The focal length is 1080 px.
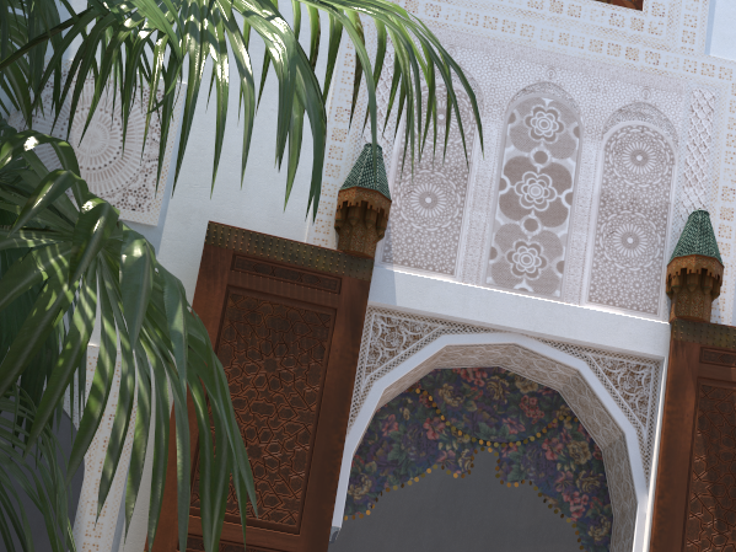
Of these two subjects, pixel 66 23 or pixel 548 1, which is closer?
pixel 66 23

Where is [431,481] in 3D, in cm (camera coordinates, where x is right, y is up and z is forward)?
(38, -122, 641)

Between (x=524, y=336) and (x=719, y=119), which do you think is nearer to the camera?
(x=524, y=336)

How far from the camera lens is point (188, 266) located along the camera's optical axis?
12.5 ft

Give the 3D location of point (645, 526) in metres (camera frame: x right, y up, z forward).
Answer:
(0.96, -0.85, 3.61)

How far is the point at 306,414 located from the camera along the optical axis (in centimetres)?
356

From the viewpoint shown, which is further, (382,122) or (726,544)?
(382,122)

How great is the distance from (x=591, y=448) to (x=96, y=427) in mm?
1954

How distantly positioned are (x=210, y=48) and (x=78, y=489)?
4316 millimetres

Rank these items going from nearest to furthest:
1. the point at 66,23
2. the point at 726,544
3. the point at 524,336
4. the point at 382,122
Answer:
1. the point at 66,23
2. the point at 726,544
3. the point at 524,336
4. the point at 382,122

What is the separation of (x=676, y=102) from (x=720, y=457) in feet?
4.58

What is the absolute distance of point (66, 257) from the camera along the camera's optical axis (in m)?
2.70

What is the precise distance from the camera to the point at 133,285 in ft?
6.93

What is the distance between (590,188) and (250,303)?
1340 millimetres

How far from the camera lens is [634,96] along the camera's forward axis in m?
4.26

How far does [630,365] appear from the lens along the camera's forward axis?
3.85 m

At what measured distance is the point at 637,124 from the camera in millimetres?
4215

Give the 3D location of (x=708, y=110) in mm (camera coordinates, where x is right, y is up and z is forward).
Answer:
(1285, 610, 4273)

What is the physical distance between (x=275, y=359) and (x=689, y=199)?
167 cm

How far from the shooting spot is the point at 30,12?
3057 mm

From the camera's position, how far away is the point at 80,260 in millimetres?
2080

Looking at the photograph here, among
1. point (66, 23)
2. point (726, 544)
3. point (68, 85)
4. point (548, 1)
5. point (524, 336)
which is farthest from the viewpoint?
point (548, 1)

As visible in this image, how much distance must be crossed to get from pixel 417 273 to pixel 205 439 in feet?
4.71
